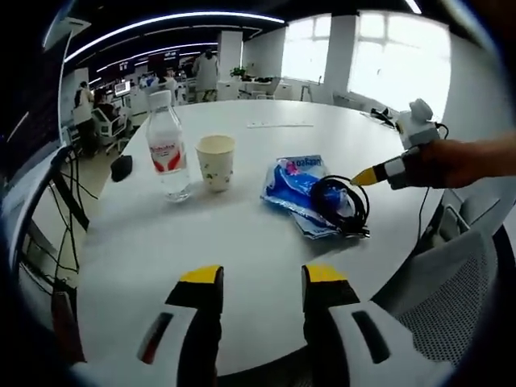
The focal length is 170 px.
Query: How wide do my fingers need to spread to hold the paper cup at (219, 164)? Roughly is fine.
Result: 5cm
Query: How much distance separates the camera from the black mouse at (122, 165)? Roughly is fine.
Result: 30cm
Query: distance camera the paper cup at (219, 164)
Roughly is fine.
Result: 25cm
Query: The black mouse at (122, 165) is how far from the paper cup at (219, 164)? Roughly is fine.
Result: 27cm
